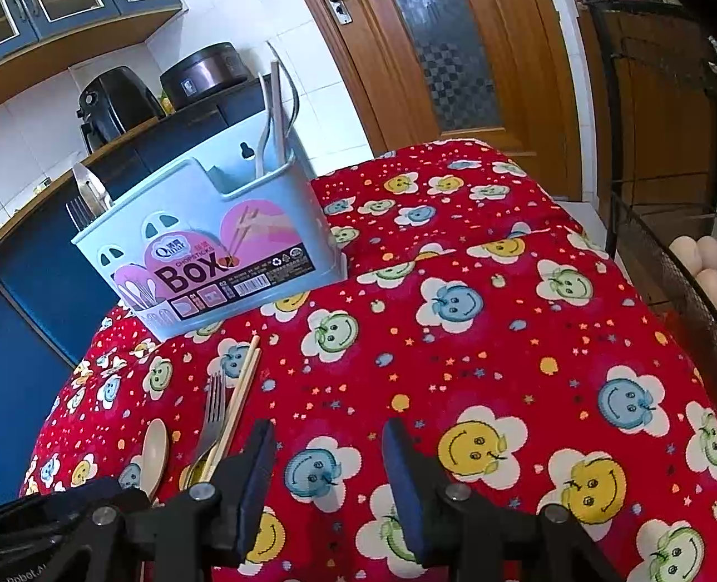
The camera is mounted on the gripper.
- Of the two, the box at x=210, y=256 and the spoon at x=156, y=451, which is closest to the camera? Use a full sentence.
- The nearer to the camera, of the box at x=210, y=256 and the spoon at x=156, y=451, is the spoon.
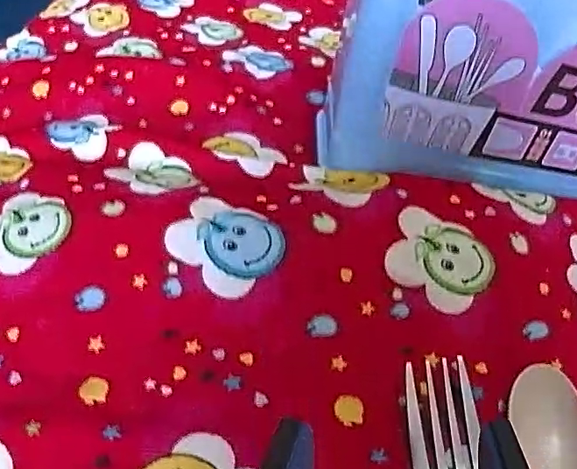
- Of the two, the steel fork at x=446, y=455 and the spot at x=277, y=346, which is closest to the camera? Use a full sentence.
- The nearer to the camera, of the steel fork at x=446, y=455 and the spot at x=277, y=346, is the steel fork at x=446, y=455.
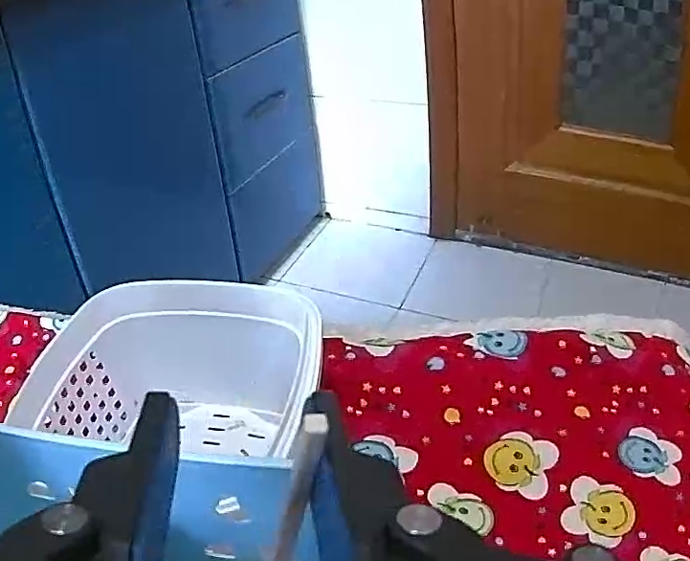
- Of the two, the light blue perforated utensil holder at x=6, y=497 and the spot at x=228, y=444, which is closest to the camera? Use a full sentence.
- The nearer to the camera, of the light blue perforated utensil holder at x=6, y=497 and the spot at x=228, y=444, is the light blue perforated utensil holder at x=6, y=497.
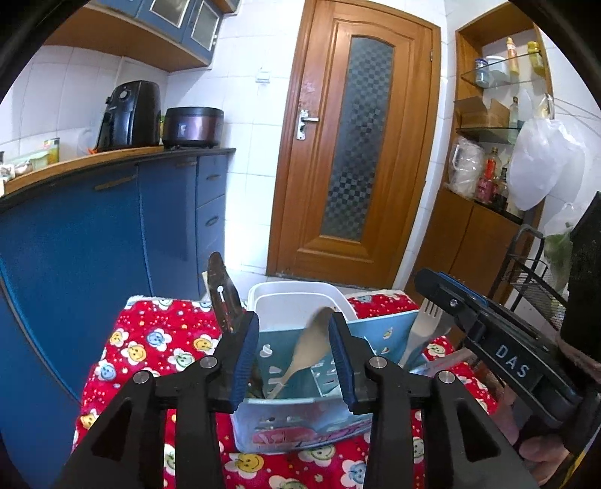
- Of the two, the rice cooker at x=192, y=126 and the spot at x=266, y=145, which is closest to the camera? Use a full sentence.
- The nearer to the camera, of the rice cooker at x=192, y=126 and the spot at x=266, y=145, is the rice cooker at x=192, y=126.
